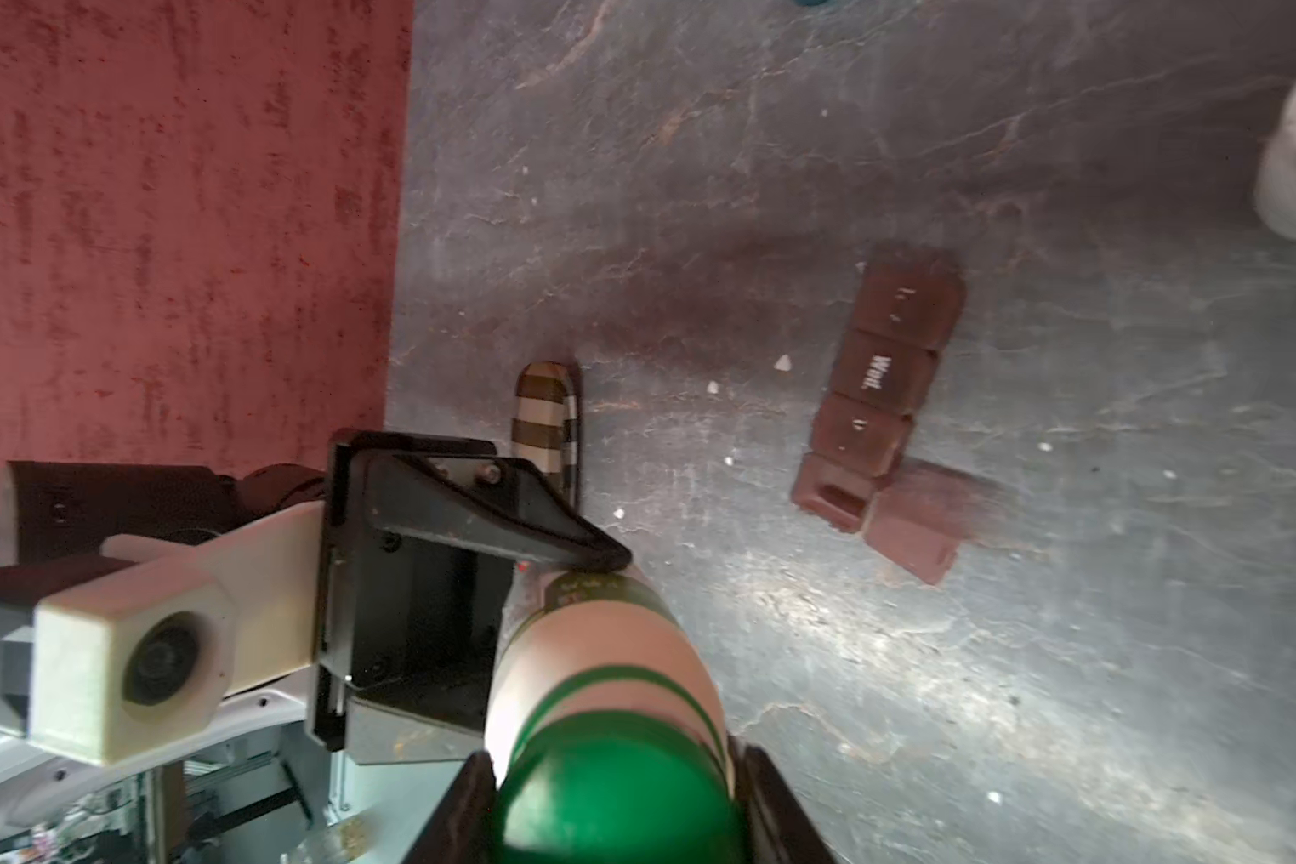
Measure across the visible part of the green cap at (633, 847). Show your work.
Physical span: about 3.2 cm
Opposite edges: (495, 847), (742, 847)
Span in pixels = 742 - 495 = 247 px
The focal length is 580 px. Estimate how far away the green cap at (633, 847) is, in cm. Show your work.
Distance from the camera = focal length * physical span / span in pixels = 580 * 3.2 / 247 = 7.5 cm
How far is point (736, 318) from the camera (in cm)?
34.2
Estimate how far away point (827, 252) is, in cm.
30.1
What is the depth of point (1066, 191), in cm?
23.0
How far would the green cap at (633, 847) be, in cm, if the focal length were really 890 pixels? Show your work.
Distance from the camera = focal length * physical span / span in pixels = 890 * 3.2 / 247 = 11.5 cm
